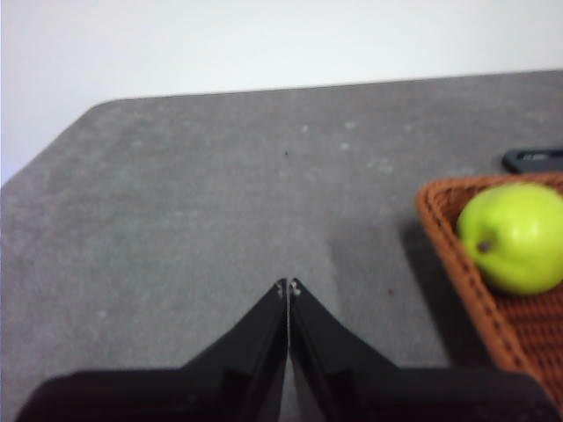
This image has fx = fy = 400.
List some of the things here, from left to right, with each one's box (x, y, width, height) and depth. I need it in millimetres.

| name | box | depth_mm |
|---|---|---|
| brown basket | [416, 171, 147, 244] | 248 |
| green apple | [457, 183, 106, 112] | 237 |
| black plastic object | [502, 149, 61, 24] | 444 |

